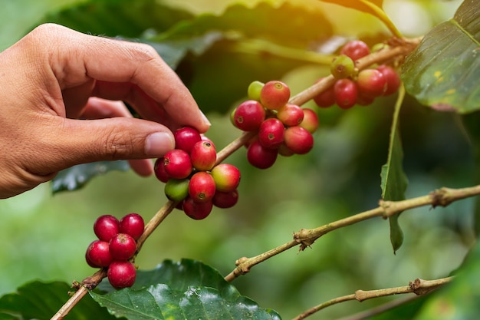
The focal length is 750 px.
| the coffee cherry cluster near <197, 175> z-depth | 33.1 centimetres. |
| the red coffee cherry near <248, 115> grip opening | 1.3 centimetres. |
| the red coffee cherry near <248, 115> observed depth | 34.0 centimetres. |
